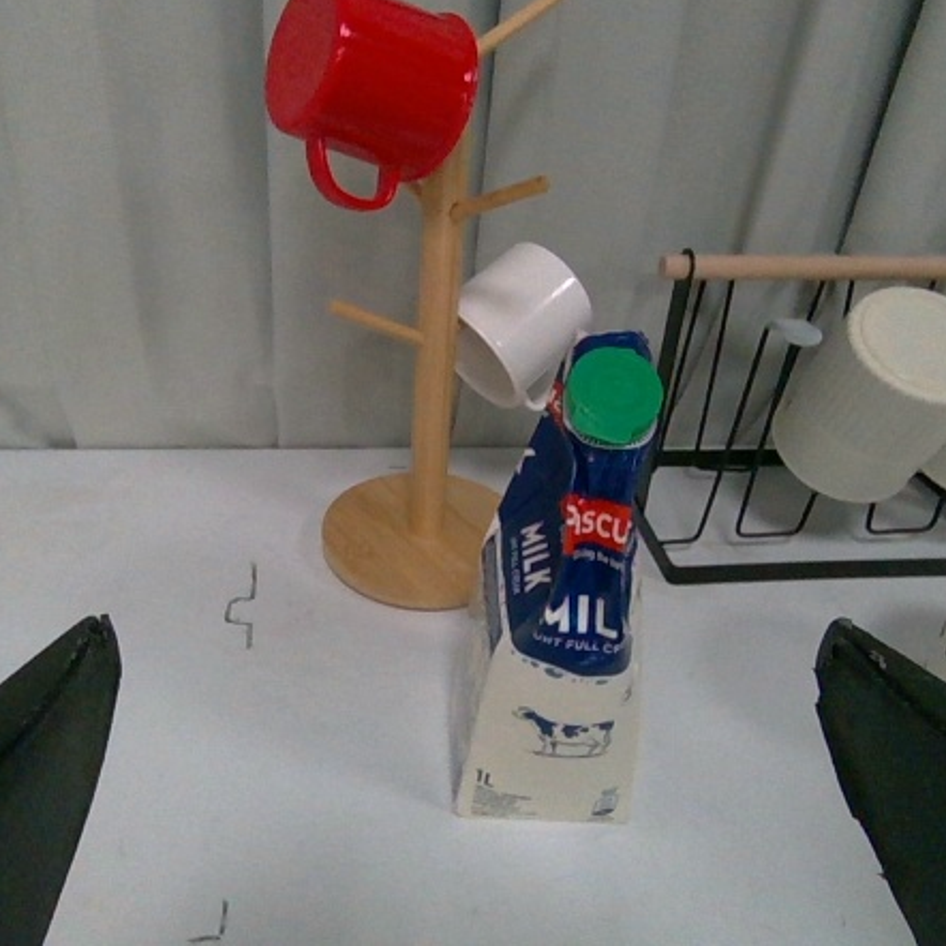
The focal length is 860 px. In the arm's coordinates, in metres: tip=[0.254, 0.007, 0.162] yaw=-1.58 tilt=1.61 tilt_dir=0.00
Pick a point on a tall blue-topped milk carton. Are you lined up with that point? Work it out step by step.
Tall blue-topped milk carton: at (566, 563)
Going straight down, the gripper lands: below the picture
Offset right in the picture ≈ 0.058 m
Offset up in the picture ≈ 0.149 m
Picture right, in the arm's axes = (cos(yaw), sin(yaw)) = (cos(-1.58), sin(-1.58)) = (-0.009, -1.000)
Picture up, in the arm's axes = (-sin(yaw), cos(yaw)) = (1.000, -0.009)
Move = offset right · picture right + offset up · picture up = 0.058 · (-0.009, -1.000) + 0.149 · (1.000, -0.009) = (0.148, -0.059) m
Goal = tip + move = (0.254, 0.007) + (0.148, -0.059) = (0.402, -0.052) m
Distance to move = √(0.148² + (-0.059)²) = 0.159 m
Lined up (within 0.02 m)? 0.159 ≥ 0.02, so no
